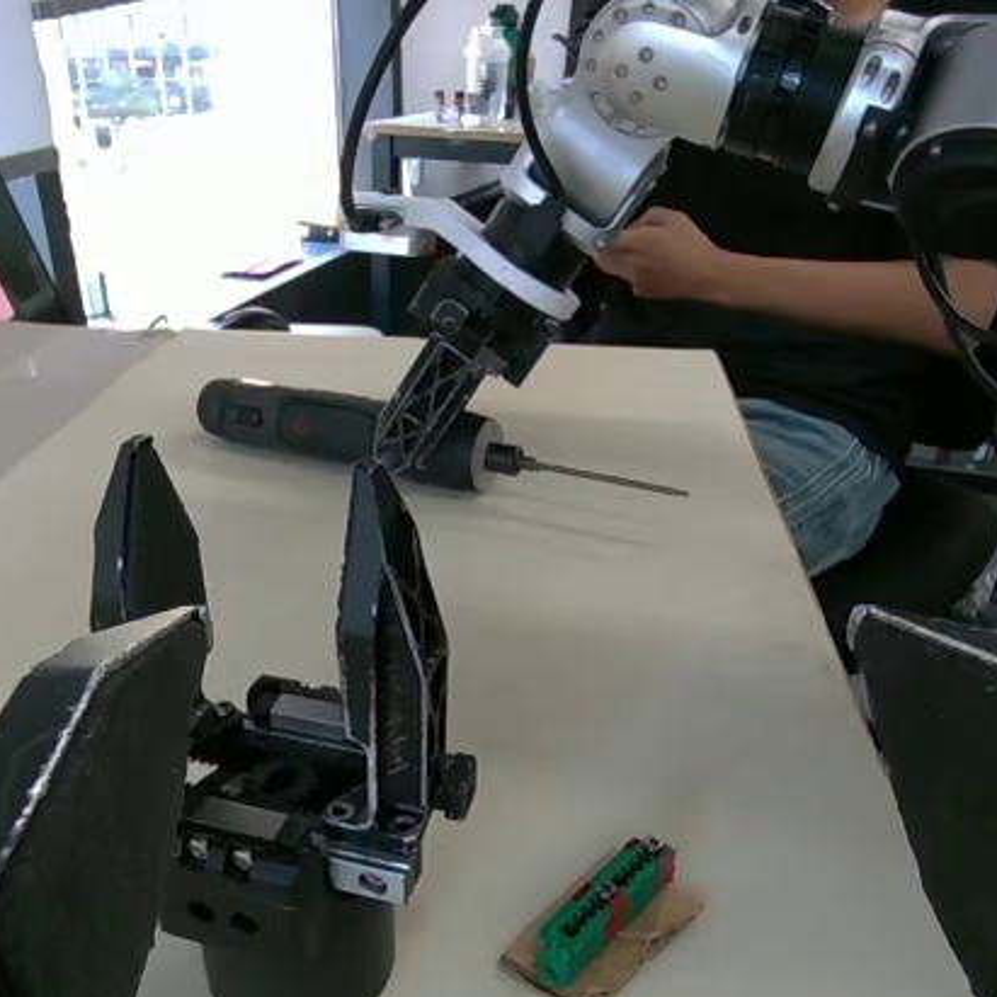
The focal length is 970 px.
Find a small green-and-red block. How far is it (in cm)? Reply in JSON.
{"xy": [622, 886], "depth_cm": 25.1}
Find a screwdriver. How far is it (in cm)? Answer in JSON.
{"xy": [255, 413], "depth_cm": 48.7}
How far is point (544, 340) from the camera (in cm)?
42.1
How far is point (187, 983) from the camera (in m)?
0.237
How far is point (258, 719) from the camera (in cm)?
22.4
